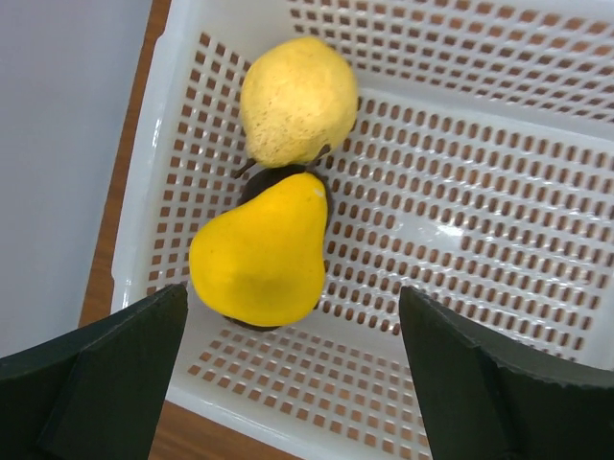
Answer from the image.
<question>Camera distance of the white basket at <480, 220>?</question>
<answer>Its depth is about 10.6 inches.</answer>
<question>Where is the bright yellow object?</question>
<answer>It is inside the white basket, next to a paler yellow object.</answer>
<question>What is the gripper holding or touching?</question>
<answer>The gripper isn't holding anything.</answer>
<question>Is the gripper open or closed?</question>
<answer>It is open.</answer>
